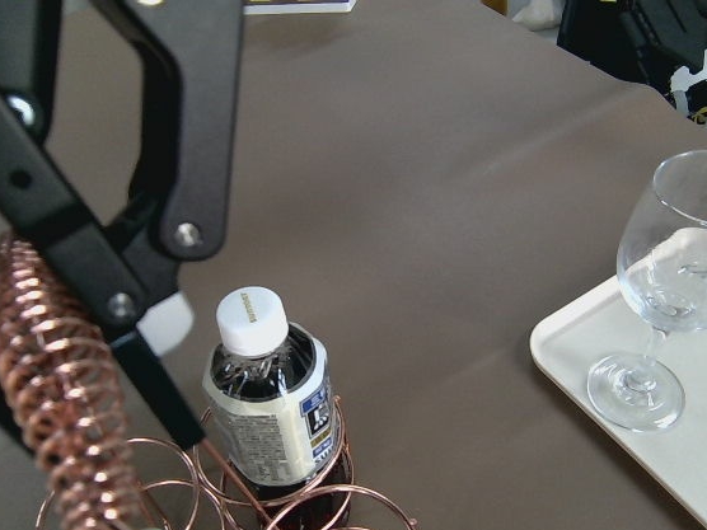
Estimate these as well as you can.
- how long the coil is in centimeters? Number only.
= 6.9
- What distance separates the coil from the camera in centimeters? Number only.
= 12.9
